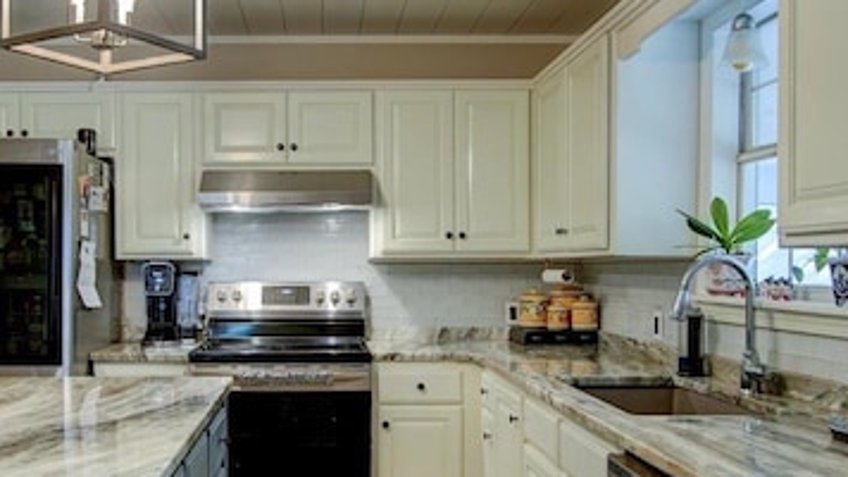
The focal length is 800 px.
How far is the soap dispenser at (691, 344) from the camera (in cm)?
256.1
